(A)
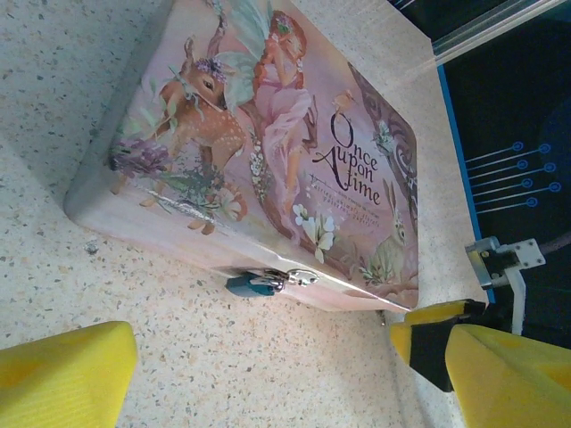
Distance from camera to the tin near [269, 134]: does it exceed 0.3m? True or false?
false
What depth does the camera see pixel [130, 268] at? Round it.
0.21m
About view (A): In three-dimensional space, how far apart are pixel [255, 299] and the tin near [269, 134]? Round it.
0.13m
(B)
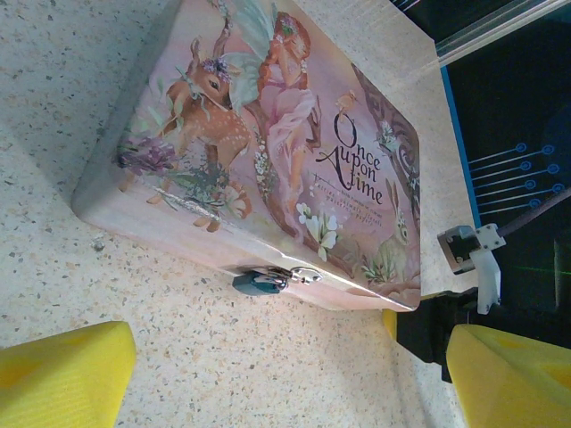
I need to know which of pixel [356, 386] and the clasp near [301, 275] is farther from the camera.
pixel [356, 386]
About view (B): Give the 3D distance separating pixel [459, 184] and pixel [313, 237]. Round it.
0.53m
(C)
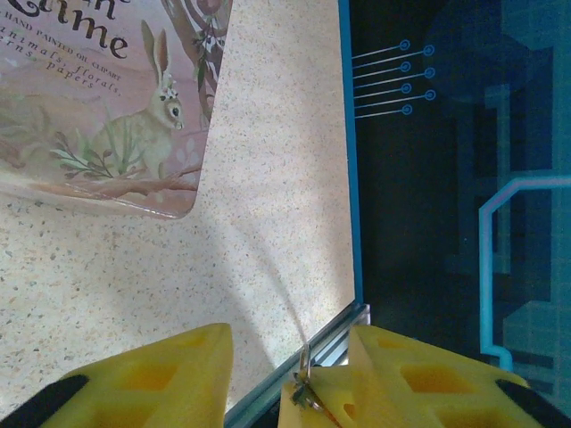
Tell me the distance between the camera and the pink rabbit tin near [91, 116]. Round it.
0.15m
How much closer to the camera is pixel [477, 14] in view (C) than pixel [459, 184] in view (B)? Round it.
0.10m
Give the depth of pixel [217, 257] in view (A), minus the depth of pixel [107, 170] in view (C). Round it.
0.04m
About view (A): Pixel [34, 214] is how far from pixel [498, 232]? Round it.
0.74m
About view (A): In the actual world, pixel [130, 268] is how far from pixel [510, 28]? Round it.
0.81m
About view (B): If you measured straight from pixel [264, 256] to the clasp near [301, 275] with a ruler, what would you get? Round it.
0.03m
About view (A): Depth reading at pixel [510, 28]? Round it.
0.67m
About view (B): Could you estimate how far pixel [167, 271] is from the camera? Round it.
0.23m
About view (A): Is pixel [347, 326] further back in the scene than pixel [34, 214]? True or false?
true
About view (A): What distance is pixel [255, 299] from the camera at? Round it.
0.27m
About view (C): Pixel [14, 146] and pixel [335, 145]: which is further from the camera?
pixel [335, 145]
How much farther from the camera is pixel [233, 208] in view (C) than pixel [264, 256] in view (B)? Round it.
0.17m
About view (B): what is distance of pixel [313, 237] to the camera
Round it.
0.20m
